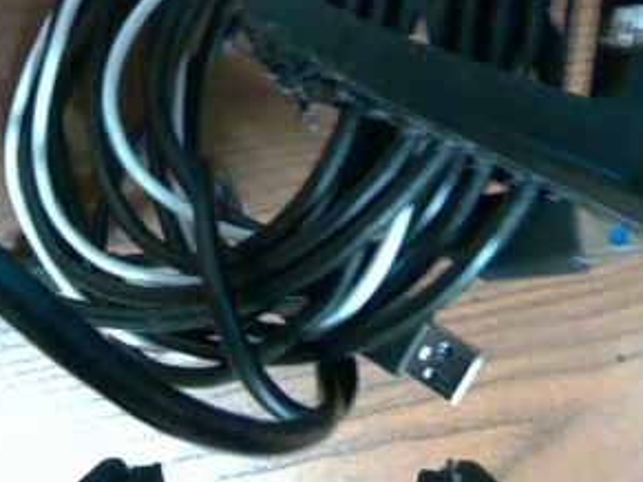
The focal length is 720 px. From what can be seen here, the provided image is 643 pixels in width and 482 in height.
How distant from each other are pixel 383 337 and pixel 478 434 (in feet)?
0.453

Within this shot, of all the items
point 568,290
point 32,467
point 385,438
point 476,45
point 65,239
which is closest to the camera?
point 476,45

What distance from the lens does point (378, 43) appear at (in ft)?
0.358

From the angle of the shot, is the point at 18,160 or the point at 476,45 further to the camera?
the point at 18,160

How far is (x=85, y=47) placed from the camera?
6.76 inches

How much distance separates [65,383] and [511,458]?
0.509 feet

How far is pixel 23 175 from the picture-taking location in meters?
0.170

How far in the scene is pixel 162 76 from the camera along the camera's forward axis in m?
0.156

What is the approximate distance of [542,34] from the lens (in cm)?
10.9

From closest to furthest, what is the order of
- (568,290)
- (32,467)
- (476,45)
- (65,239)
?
1. (476,45)
2. (65,239)
3. (32,467)
4. (568,290)

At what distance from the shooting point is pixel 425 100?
4.09 inches

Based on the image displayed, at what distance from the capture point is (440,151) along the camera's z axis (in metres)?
0.116

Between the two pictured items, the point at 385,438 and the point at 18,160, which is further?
the point at 385,438

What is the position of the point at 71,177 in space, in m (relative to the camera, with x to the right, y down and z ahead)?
(-0.062, -0.016, 0.176)

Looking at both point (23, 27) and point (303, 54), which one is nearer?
point (303, 54)

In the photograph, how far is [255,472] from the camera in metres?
0.218

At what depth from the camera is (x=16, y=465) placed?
190mm

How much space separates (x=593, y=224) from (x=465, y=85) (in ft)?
0.110

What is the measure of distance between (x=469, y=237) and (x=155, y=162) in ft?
0.257

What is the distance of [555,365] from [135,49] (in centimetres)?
17.7

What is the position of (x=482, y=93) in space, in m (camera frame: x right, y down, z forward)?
(0.022, -0.020, 0.100)

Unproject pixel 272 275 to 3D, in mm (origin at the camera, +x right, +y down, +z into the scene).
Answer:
(-9, 6, 127)

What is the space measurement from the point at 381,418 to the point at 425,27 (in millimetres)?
148
